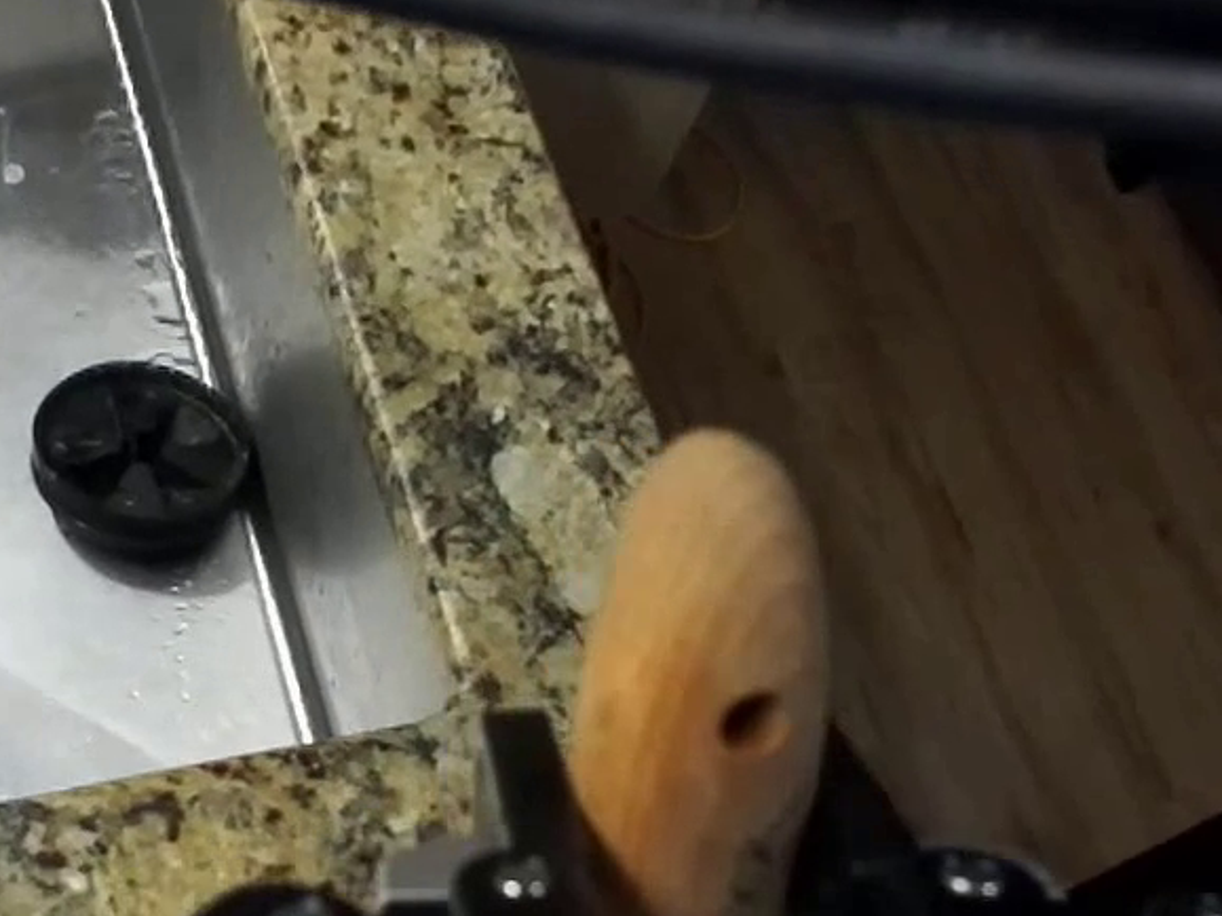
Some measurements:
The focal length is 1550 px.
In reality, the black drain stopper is 8.6 cm wide.
